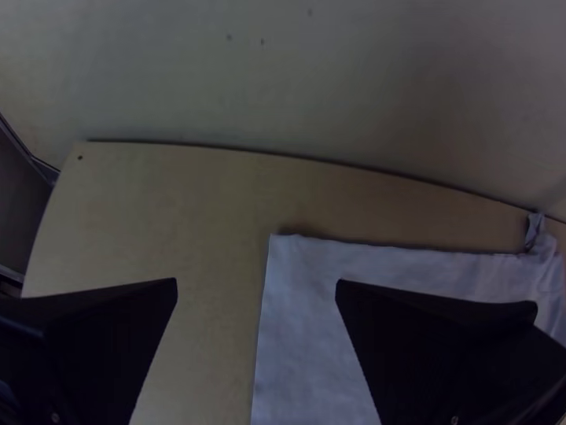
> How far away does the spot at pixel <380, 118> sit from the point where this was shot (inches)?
10.8 inches.
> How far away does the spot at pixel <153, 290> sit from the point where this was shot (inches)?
3.1 inches.
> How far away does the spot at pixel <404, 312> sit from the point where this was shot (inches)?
2.6 inches.
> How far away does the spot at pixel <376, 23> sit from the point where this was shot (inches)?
7.1 inches.
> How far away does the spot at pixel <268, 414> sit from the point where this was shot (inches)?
7.8 inches.
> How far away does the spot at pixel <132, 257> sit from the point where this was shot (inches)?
9.4 inches.
